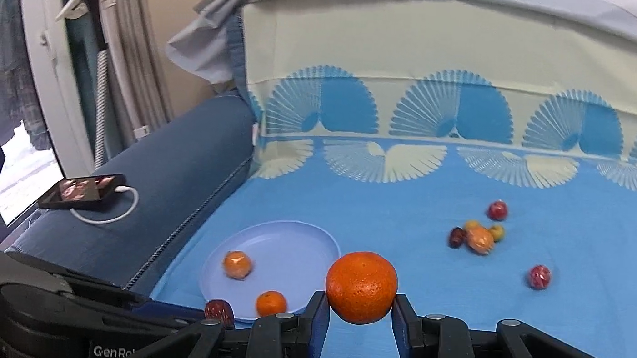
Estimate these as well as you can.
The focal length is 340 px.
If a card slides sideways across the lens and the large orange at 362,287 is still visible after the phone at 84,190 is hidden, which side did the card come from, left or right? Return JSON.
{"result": "left"}
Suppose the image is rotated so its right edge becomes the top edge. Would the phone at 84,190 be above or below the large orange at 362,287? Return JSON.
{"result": "below"}
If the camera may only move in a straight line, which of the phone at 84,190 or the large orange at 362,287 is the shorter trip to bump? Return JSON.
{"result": "the large orange"}
